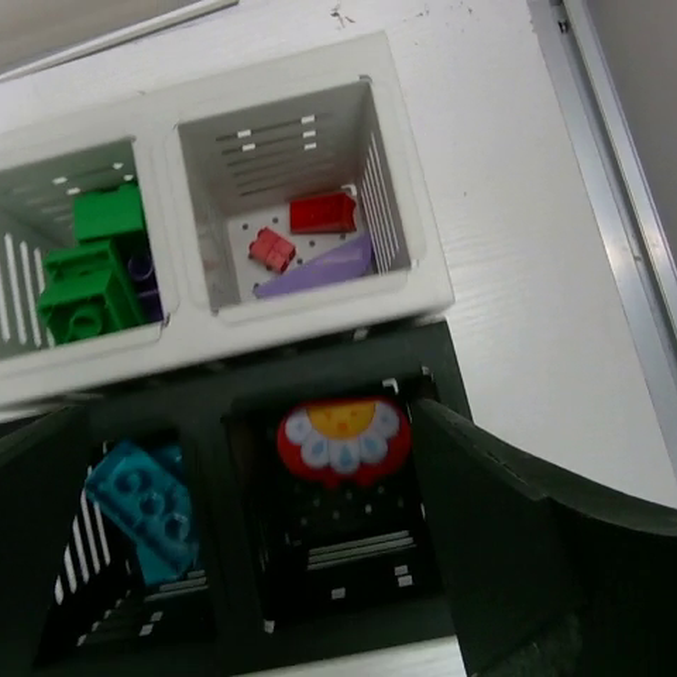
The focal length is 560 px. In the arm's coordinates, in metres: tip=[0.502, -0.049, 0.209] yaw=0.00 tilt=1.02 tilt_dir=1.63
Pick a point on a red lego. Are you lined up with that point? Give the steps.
Red lego: at (271, 247)
Where the gripper would land if lowered vertically: (287, 417)
Gap right in the image ~ -0.008 m
Gap up in the image ~ 0.089 m
Image right, in the arm's axes = (cos(yaw), sin(yaw)) = (cos(0.00), sin(0.00)) = (1.000, 0.000)
Image up, in the arm's axes = (-sin(yaw), cos(yaw)) = (0.000, 1.000)
Move = gap right * image right + gap up * image up = -0.008 * (1.000, 0.000) + 0.089 * (0.000, 1.000) = (-0.008, 0.089) m
Target = tip + move = (0.502, -0.049) + (-0.008, 0.089) = (0.494, 0.040) m
Distance to move = sqrt((-0.008)**2 + 0.089**2) = 0.089 m
Lined up (within 0.02 m)? 0.089 >= 0.02, so no
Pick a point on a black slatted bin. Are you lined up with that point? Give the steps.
Black slatted bin: at (343, 549)
Where the gripper would land if lowered vertically: (287, 417)
Gap right in the image ~ 0.025 m
Gap up in the image ~ -0.067 m
Image right, in the arm's axes = (cos(yaw), sin(yaw)) = (cos(0.00), sin(0.00)) = (1.000, 0.000)
Image up, in the arm's axes = (-sin(yaw), cos(yaw)) = (0.000, 1.000)
Move = gap right * image right + gap up * image up = 0.025 * (1.000, 0.000) + (-0.067) * (0.000, 1.000) = (0.025, -0.067) m
Target = tip + move = (0.502, -0.049) + (0.025, -0.067) = (0.527, -0.116) m
Distance to move = sqrt(0.025**2 + (-0.067)**2) = 0.072 m
Lined up (within 0.02 m)? 0.072 >= 0.02, so no
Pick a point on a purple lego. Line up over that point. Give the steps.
Purple lego: at (346, 261)
Where the gripper would land if lowered vertically: (287, 417)
Gap right in the image ~ 0.031 m
Gap up in the image ~ 0.075 m
Image right, in the arm's axes = (cos(yaw), sin(yaw)) = (cos(0.00), sin(0.00)) = (1.000, 0.000)
Image up, in the arm's axes = (-sin(yaw), cos(yaw)) = (0.000, 1.000)
Move = gap right * image right + gap up * image up = 0.031 * (1.000, 0.000) + 0.075 * (0.000, 1.000) = (0.031, 0.075) m
Target = tip + move = (0.502, -0.049) + (0.031, 0.075) = (0.533, 0.026) m
Distance to move = sqrt(0.031**2 + 0.075**2) = 0.081 m
Lined up already (within 0.02 m)? 0.081 >= 0.02, so no
